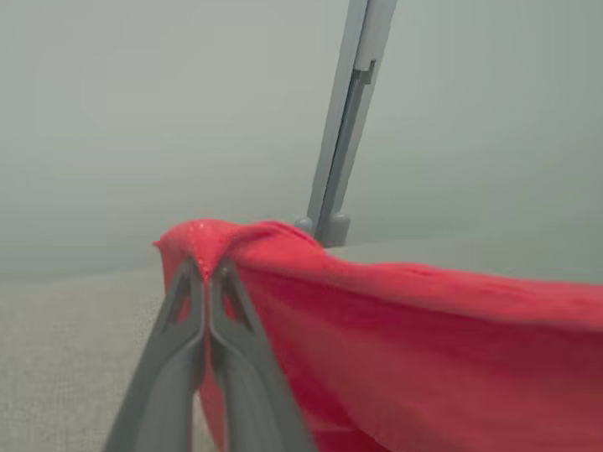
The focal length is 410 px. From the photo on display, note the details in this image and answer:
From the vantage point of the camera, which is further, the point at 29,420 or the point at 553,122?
the point at 553,122

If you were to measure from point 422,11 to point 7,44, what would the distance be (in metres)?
0.554

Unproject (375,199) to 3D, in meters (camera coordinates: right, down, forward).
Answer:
(0.132, -0.049, 0.808)

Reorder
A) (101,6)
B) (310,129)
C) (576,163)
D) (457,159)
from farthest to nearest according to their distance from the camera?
(576,163)
(457,159)
(310,129)
(101,6)

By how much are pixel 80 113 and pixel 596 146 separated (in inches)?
39.12

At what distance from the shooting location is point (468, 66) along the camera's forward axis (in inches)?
28.33

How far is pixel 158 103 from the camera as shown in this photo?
0.530m

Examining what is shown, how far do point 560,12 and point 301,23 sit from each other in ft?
1.446

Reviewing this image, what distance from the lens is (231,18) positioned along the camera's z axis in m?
0.519

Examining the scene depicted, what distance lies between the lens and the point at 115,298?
0.295 meters

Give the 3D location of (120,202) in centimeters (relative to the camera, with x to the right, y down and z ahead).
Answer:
(-26.9, -3.6, 58.1)

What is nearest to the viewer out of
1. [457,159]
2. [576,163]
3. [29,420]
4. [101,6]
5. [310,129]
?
[29,420]

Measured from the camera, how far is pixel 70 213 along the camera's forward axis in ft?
1.815

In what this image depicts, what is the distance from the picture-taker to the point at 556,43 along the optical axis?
0.763m

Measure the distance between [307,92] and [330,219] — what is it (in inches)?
9.70

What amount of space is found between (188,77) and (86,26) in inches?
5.40

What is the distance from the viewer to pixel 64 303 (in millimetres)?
279

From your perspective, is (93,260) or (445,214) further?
(445,214)

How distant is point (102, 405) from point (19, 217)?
1.428 feet

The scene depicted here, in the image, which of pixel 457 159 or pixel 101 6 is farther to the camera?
pixel 457 159

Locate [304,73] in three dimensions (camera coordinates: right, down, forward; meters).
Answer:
(0.002, -0.217, 0.605)

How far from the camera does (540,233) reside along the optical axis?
1.675ft

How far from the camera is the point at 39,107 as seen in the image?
46.4 centimetres
